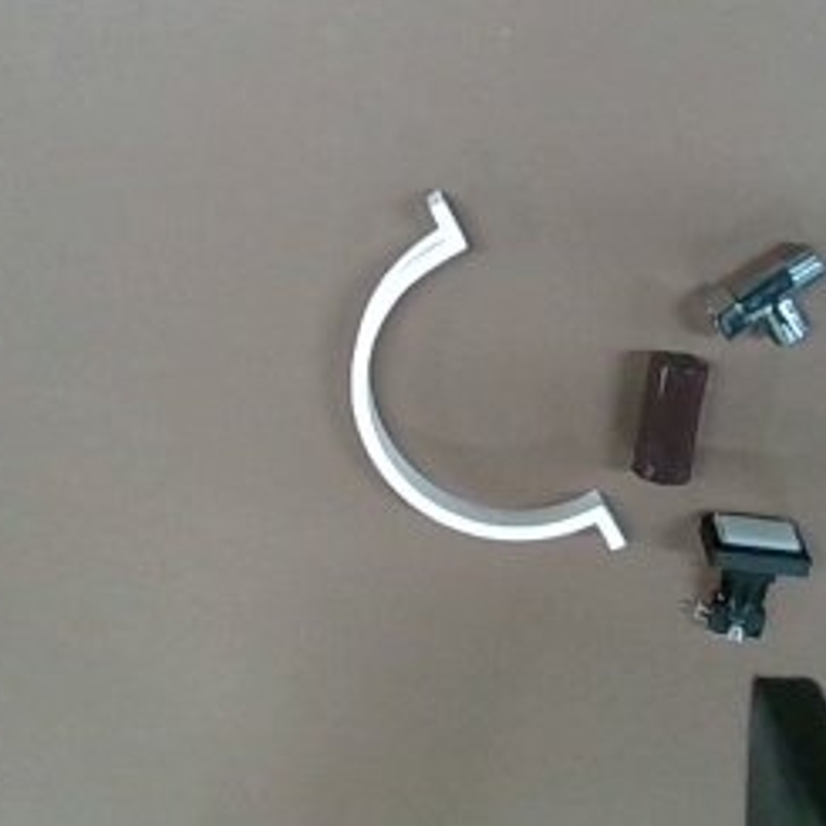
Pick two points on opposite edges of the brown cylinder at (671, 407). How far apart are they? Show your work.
Physical span ~ 6.5 cm
Edge pixels: (658, 484), (681, 354)
Span in the image = sqrt((681 - 658)**2 + (484 - 354)**2) = 132 px
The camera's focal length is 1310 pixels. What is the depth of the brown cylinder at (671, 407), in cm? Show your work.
Distance from the camera = focal length * physical span / span in the image = 1310 * 6.5 / 132 = 64.5 cm
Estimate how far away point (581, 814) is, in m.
0.710
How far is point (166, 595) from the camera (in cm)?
68.0
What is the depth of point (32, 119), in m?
0.629
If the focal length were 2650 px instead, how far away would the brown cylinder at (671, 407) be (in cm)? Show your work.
Distance from the camera = focal length * physical span / span in the image = 2650 * 6.5 / 132 = 130.5 cm
